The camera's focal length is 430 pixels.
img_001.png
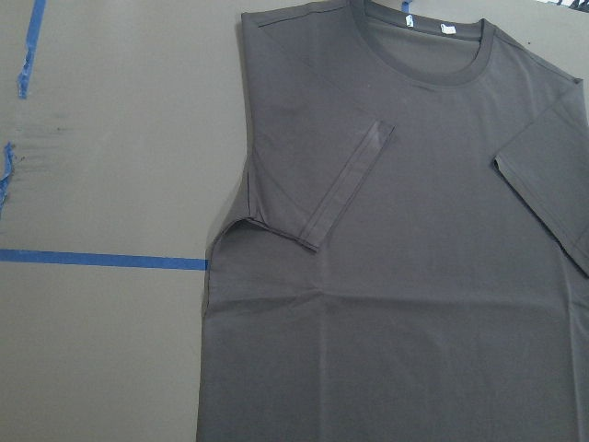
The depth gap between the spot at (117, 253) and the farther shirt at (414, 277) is 0.061 m.
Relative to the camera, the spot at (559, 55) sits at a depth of 0.579 m.
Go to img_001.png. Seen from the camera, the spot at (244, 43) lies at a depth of 0.461 m.
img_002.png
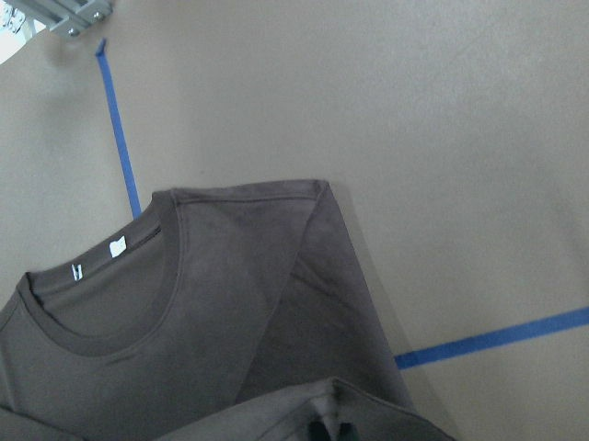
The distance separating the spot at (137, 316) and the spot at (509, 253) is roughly 0.300 m.
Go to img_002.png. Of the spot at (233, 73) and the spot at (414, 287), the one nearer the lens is the spot at (414, 287).
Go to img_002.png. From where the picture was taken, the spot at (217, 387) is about 0.339 m away.
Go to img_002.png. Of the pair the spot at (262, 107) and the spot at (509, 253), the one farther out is the spot at (262, 107).
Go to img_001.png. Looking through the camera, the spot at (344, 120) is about 0.465 m away.
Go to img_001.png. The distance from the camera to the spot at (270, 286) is 0.394 m.
